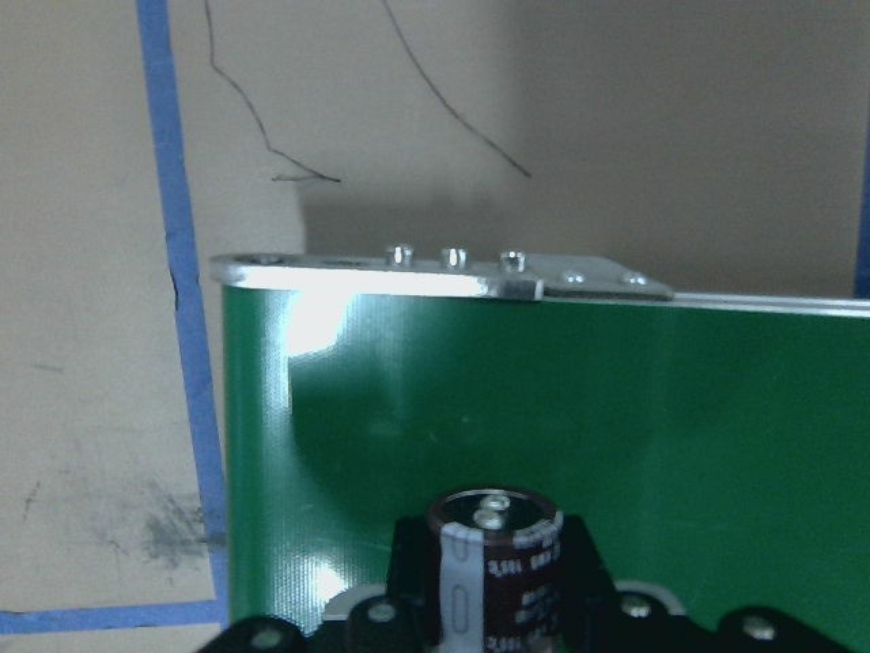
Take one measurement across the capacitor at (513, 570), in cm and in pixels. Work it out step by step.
Actual size ≈ 2.7 cm
Opposite edges: (432, 570), (558, 570)
Size in pixels = 558 - 432 = 126 px
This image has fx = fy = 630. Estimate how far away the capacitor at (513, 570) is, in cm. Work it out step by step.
Distance = focal length · actual size / size in pixels = 630 · 2.7 / 126 = 13.5 cm
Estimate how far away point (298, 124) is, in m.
0.213
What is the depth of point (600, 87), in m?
0.213
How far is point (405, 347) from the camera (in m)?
0.155
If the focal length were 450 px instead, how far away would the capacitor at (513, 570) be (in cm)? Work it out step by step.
Distance = focal length · actual size / size in pixels = 450 · 2.7 / 126 = 9.6 cm
